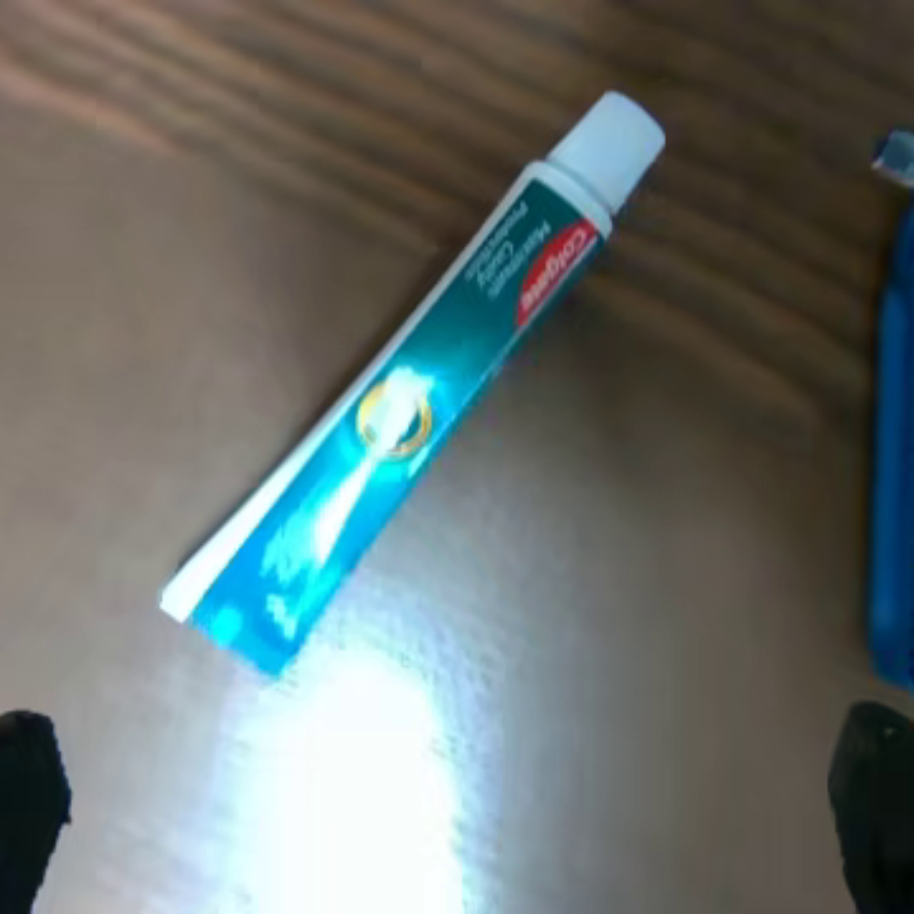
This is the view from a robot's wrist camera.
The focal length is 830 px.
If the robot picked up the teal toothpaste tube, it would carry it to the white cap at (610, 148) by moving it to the right in the frame.
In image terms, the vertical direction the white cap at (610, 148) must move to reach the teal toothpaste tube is down.
